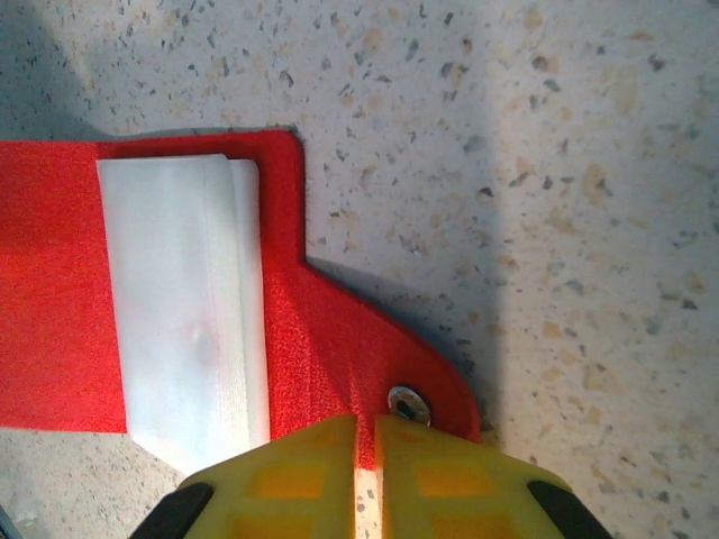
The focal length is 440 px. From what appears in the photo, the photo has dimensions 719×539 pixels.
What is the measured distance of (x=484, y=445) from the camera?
74mm

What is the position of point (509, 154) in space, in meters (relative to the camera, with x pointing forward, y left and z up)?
(0.070, -0.024, 0.019)

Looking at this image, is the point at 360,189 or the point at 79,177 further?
the point at 79,177

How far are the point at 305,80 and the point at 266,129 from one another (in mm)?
15

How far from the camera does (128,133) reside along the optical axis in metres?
0.14

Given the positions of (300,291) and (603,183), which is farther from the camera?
(300,291)

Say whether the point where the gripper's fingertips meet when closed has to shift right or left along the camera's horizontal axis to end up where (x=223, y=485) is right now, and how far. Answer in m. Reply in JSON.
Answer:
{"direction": "left", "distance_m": 0.021}

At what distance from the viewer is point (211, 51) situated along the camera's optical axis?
0.11 m

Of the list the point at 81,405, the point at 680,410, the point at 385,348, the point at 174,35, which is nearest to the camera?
the point at 680,410

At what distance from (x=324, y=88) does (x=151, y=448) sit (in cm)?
12.9

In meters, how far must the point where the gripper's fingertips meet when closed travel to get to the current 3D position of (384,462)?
0.02

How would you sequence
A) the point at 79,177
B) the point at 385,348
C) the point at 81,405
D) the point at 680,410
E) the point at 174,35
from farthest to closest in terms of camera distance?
the point at 81,405
the point at 79,177
the point at 174,35
the point at 385,348
the point at 680,410

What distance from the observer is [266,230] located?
10.3 cm

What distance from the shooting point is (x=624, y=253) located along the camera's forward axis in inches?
2.46

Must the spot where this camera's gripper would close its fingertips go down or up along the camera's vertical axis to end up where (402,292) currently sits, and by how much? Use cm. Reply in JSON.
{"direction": "up", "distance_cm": 3.1}

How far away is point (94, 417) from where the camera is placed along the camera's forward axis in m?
0.17

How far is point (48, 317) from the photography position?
163mm

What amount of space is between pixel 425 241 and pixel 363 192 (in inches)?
0.66

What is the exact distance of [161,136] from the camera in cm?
12.9

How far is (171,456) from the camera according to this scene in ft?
0.46

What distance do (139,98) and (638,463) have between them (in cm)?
15.2

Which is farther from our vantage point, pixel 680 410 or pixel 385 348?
pixel 385 348

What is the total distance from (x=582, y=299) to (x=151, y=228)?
4.31 inches

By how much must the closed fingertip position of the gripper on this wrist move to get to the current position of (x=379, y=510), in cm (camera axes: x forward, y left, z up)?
(0.7, -0.3, -2.0)

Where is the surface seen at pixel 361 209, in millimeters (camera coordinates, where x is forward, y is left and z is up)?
(89, 0, 13)

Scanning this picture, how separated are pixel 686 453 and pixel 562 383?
0.060ft

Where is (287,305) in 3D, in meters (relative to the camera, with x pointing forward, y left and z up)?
(0.103, 0.017, -0.007)
